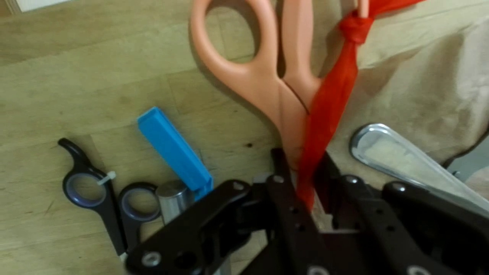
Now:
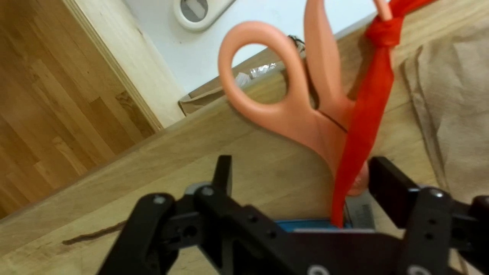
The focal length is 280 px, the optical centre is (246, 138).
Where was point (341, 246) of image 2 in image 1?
on the gripper
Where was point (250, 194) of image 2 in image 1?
[89, 115]
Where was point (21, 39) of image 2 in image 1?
out of view
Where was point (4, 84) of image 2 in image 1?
out of view
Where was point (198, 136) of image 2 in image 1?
[34, 31]
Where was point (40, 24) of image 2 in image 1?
out of view
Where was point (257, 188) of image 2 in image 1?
[97, 110]
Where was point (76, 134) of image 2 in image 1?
out of view
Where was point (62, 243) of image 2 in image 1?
out of view
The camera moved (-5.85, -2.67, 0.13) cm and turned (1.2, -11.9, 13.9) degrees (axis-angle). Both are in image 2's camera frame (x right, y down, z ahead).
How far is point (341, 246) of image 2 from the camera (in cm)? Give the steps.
In image 1: it moves with the camera, so can't triangulate
Depth: about 8.9 cm
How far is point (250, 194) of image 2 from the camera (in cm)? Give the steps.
In image 1: (89, 115)
Lens distortion: small
Corrected for the turn = (89, 115) rotated by (-1.2, 11.9, -13.9) degrees = (158, 151)
Parallax in x = 158 - 250 = -92 px
Pixels from centre = 158 - 246 = -88 px
Depth = (focal length * move right - pixels from centre * move ahead) / parallax = (280 * (-5.85) - (-88) * 0.13) / (-92) = (-1638 - (-11.44)) / (-92) = -1626.56 / (-92) = 17.7 cm
